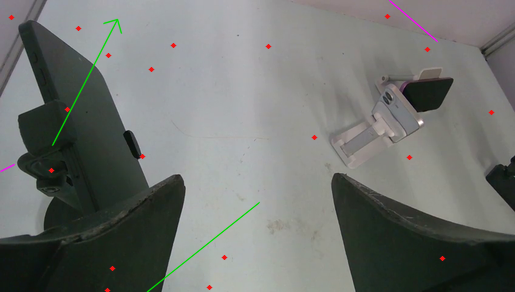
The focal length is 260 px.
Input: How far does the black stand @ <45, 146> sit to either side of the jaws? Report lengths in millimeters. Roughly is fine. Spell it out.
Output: Left: one hundred eight millimetres.
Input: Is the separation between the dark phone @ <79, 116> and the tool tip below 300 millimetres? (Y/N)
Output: Y.
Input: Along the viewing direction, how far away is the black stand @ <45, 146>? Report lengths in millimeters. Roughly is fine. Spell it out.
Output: One hundred thirty-four millimetres.
